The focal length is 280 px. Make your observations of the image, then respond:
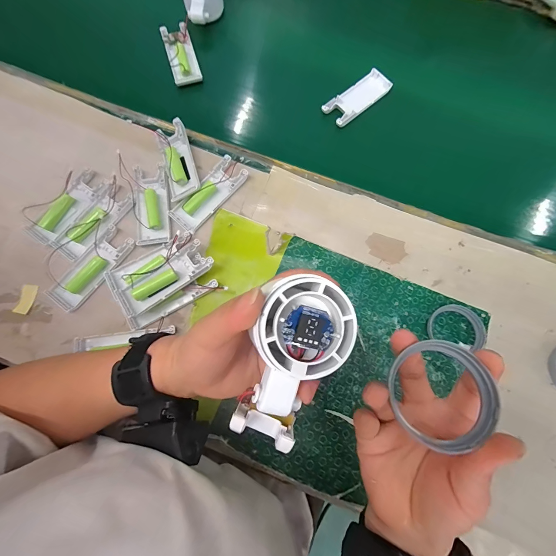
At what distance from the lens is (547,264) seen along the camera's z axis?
34.6 cm

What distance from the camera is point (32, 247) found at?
35.3cm

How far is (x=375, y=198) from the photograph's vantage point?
1.211ft

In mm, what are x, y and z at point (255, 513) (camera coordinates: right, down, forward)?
(-16, 168, 203)

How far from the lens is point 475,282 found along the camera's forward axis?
1.118ft

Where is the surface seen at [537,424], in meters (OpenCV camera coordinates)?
(0.285, 0.160, 0.312)

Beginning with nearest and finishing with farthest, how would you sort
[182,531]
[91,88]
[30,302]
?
[182,531]
[30,302]
[91,88]

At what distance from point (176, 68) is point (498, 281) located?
52.2cm

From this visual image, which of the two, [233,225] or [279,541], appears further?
[233,225]

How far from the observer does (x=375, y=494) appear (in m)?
0.188

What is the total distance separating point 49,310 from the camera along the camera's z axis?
0.327 meters

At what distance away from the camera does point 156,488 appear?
0.555 feet

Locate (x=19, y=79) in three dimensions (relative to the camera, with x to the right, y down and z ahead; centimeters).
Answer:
(-38.6, -29.7, 42.5)

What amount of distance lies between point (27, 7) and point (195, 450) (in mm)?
1147

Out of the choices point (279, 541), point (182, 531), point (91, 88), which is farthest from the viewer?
point (91, 88)

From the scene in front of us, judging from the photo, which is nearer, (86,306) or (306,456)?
(306,456)

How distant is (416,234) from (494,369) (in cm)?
22.2

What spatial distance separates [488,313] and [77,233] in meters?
0.488

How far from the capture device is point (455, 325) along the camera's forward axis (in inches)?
12.90

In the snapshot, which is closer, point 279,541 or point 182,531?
point 182,531

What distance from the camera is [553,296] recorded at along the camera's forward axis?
0.337 m

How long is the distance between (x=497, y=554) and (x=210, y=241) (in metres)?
0.428

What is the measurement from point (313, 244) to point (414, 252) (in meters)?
0.123
